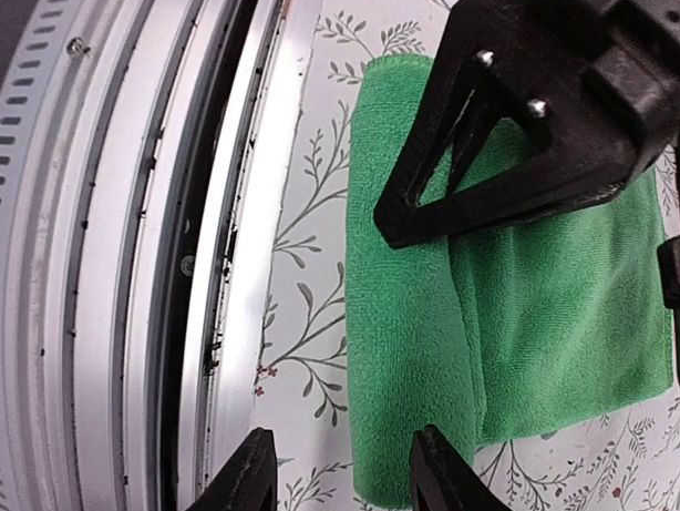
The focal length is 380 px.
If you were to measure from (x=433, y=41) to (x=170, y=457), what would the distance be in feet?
0.816

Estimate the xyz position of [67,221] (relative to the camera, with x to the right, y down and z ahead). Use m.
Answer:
(-0.127, -0.015, 0.143)

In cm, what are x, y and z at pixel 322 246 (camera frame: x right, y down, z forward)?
(-0.7, -0.4, 15.5)

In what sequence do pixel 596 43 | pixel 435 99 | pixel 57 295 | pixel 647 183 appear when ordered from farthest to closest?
1. pixel 647 183
2. pixel 57 295
3. pixel 435 99
4. pixel 596 43

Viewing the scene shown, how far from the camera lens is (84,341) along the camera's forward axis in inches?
5.66

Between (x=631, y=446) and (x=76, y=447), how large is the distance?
321 mm

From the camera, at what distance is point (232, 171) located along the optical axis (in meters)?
0.165

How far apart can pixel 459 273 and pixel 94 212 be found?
159 millimetres

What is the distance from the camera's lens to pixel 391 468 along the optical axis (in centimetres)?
10.7

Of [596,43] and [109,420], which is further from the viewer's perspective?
[109,420]

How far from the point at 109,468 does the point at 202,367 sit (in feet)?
0.250

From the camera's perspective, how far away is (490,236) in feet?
0.466

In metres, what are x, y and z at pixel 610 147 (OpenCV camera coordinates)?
(0.065, -0.025, 0.071)

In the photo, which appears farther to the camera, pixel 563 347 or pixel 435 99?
pixel 563 347

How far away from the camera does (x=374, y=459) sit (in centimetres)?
10.9

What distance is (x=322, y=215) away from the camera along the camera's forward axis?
155 millimetres

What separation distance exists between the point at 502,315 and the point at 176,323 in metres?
0.143

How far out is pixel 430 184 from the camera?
0.396ft

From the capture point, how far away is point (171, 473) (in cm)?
16.2

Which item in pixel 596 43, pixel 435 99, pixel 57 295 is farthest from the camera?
pixel 57 295

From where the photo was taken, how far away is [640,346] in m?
0.156

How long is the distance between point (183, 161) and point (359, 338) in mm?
108
